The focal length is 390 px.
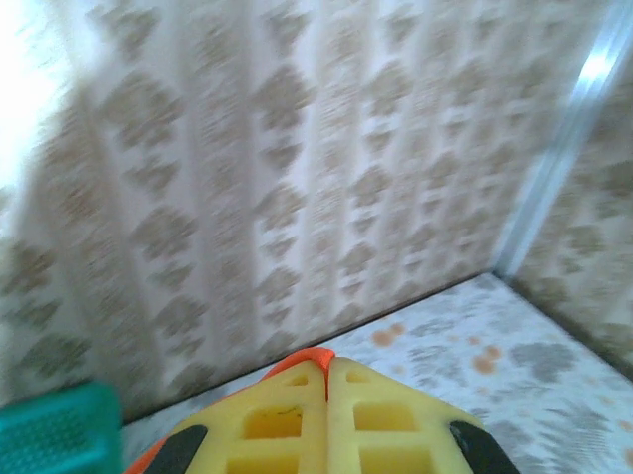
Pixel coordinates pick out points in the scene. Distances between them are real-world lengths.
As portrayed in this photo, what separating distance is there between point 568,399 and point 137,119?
2.455ft

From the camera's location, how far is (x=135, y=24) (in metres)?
0.310

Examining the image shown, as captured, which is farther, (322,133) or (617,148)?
(617,148)

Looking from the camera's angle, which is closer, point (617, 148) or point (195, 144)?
point (195, 144)

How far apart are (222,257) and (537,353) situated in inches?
23.60

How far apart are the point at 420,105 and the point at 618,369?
650 millimetres

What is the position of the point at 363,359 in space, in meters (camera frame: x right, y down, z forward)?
(0.082, 0.211, 0.667)

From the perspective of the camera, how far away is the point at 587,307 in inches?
30.03

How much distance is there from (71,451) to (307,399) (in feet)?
1.881

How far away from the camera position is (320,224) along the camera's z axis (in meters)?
0.545

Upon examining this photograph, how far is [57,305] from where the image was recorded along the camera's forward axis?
41.3 cm

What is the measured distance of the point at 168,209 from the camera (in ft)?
1.364

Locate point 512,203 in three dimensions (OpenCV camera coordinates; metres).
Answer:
(0.402, -0.070, 0.789)

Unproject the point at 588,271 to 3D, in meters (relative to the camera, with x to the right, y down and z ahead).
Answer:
(0.531, 0.068, 0.745)

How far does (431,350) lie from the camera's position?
0.693 meters

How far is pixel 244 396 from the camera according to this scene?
0.244 feet

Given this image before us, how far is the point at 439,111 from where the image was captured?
0.538 metres

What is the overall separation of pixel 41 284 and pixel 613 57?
864 mm

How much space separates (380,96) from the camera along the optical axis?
1.551ft

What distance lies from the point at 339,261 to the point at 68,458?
1.454ft

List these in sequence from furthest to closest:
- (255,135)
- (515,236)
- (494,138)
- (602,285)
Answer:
(515,236), (602,285), (494,138), (255,135)

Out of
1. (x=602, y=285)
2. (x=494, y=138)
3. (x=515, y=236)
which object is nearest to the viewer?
(x=494, y=138)

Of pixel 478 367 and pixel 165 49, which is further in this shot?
pixel 478 367
